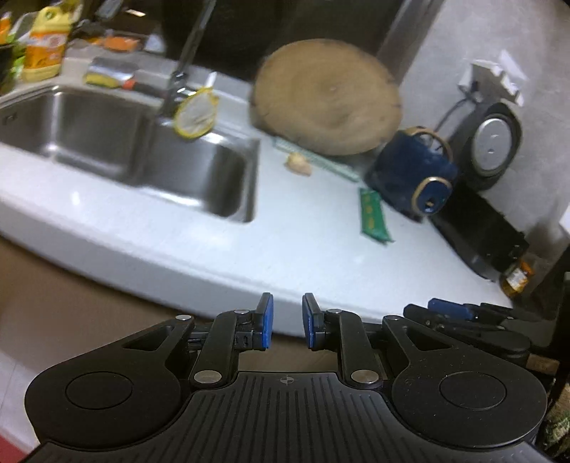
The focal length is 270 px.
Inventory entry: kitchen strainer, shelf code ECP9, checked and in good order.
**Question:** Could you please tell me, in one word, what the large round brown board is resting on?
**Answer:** Counter

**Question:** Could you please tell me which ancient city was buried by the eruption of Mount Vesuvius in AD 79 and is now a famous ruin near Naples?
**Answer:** Pompeii

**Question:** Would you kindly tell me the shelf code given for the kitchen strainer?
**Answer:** The shelf code for the kitchen strainer is ECP9.

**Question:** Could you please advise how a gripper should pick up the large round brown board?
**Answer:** Grip it firmly by its edge and lift it slowly so it doesn't tip or slide.

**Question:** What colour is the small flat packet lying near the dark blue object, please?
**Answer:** Green

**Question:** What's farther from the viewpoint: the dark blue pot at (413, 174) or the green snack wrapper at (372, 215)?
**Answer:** the dark blue pot

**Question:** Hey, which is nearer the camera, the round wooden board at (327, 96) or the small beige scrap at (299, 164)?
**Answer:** the small beige scrap

